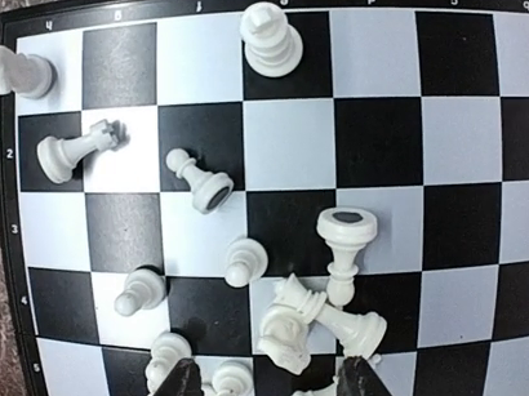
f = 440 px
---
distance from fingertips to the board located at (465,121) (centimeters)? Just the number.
11.0
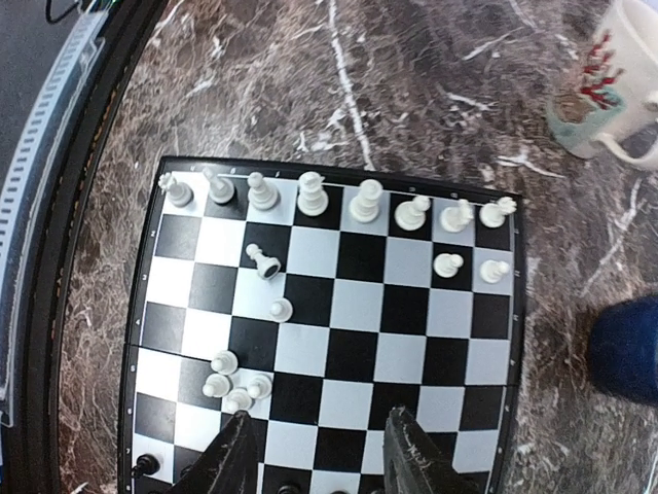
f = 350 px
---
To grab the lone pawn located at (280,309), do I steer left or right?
left
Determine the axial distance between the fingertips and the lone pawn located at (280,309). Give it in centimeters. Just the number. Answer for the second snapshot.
10.3
